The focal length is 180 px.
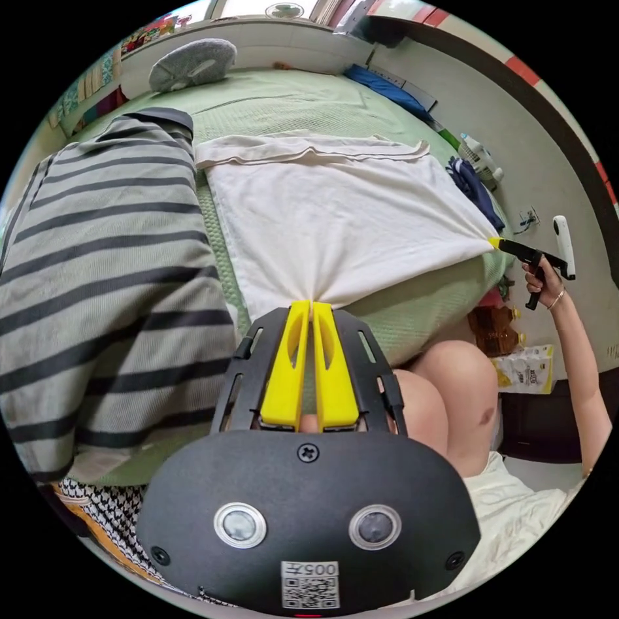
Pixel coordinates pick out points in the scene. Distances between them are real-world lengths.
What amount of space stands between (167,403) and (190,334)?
5.4 centimetres

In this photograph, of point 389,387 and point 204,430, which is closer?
point 389,387

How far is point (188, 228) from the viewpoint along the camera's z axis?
14.0 centimetres

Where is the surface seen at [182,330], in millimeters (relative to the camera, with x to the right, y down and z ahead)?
(-93, 15, 115)

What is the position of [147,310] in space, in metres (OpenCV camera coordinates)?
(-0.115, 0.000, 0.100)

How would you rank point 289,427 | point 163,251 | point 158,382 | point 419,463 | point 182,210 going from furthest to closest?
point 182,210 → point 163,251 → point 158,382 → point 289,427 → point 419,463

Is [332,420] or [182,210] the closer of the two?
[332,420]

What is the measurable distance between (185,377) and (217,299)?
0.067 metres

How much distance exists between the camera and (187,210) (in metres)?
0.146

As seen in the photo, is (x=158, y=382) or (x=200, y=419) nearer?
(x=158, y=382)

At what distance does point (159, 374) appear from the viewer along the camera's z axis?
9.5 centimetres

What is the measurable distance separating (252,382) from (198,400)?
84mm

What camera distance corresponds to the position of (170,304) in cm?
11.3

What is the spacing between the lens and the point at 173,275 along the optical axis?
0.116 meters

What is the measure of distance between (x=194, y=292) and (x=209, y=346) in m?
0.044

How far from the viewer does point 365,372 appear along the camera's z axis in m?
0.078

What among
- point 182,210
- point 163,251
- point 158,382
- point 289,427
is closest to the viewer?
point 289,427

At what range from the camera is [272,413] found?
6.2 centimetres

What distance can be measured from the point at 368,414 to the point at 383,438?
0.047ft

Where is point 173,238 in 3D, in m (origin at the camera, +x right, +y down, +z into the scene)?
(-0.117, -0.061, 0.126)

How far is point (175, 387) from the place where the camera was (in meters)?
0.101

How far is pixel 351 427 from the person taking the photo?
0.061 meters

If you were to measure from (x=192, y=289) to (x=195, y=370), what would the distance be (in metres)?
0.063
